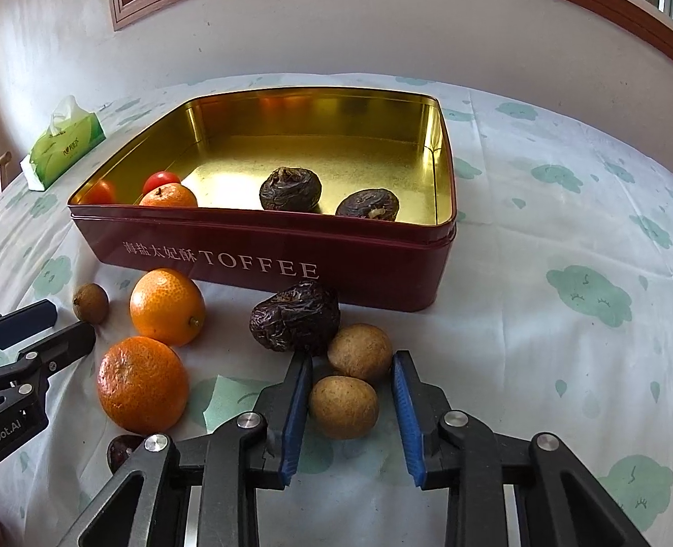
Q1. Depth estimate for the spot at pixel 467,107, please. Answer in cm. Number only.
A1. 34.0

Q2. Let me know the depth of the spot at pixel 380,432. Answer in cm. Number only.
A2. 11.0

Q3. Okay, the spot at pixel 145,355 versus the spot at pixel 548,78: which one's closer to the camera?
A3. spot at pixel 145,355

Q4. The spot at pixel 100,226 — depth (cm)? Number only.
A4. 15.0

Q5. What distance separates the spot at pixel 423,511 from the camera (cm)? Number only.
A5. 8.7

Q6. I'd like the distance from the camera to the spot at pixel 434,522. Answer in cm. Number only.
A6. 8.3

